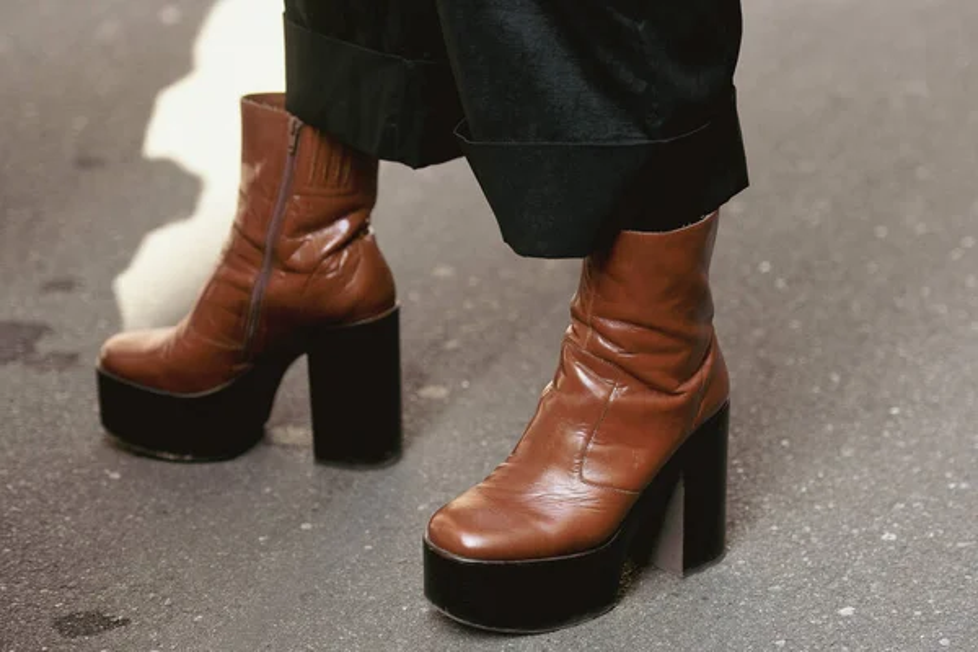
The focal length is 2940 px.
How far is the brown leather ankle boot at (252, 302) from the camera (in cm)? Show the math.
Endpoints: (248, 94), (248, 451)
True size: about 27.2 cm
Apparent size = 451 - 94 = 357 px
Distance = focal length * true size / apparent size = 2940 * 27.2 / 357 = 224.0 cm
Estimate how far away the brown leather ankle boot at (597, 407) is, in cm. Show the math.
Endpoints: (589, 257), (589, 618)
True size: about 24.9 cm
Apparent size = 618 - 257 = 361 px
Distance = focal length * true size / apparent size = 2940 * 24.9 / 361 = 202.8 cm
